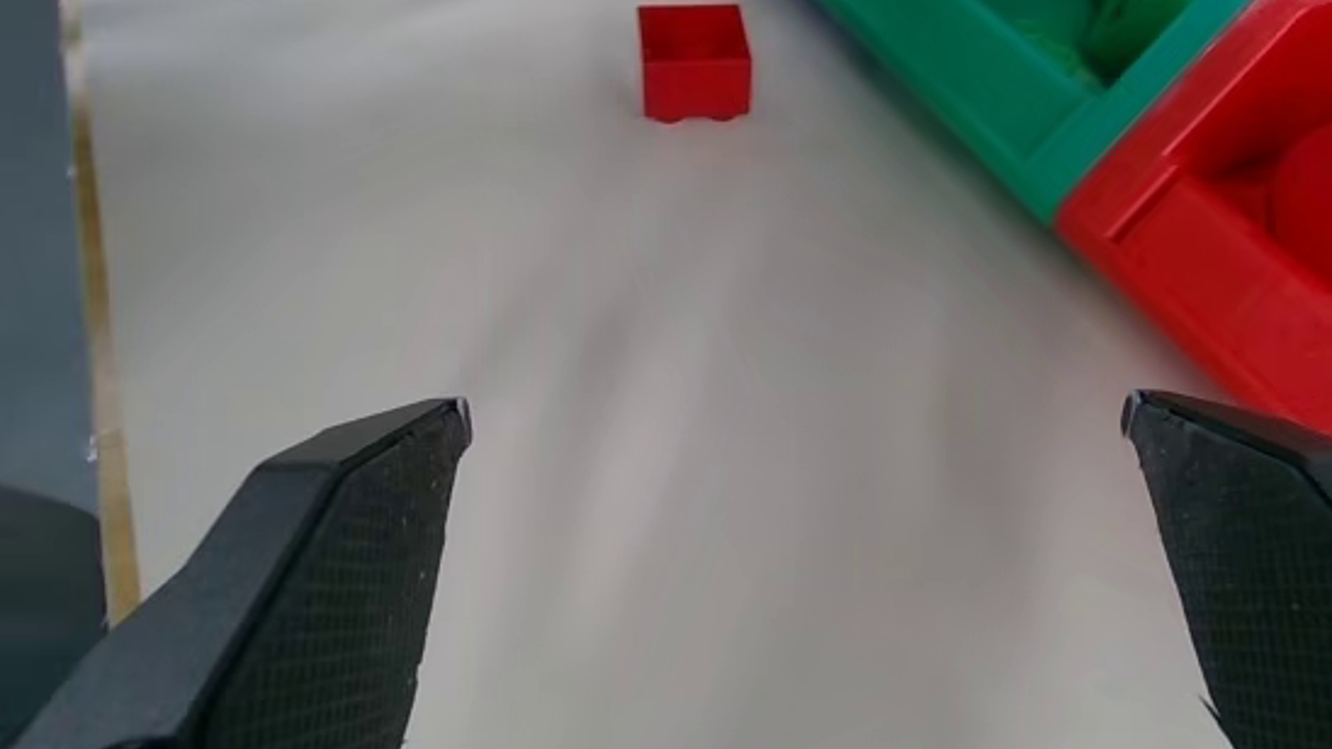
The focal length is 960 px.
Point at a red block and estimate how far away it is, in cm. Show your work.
Position in the image: (698, 69)
Edges: (695, 6), (695, 117)
Size in the image = 117 - 6 = 111 px
Physical size ≈ 3.3 cm
Distance = focal length × physical size / size in the image = 960 × 3.3 / 111 = 28.5 cm
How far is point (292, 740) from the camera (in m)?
0.063
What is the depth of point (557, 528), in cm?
20.4
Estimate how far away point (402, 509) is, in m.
0.083
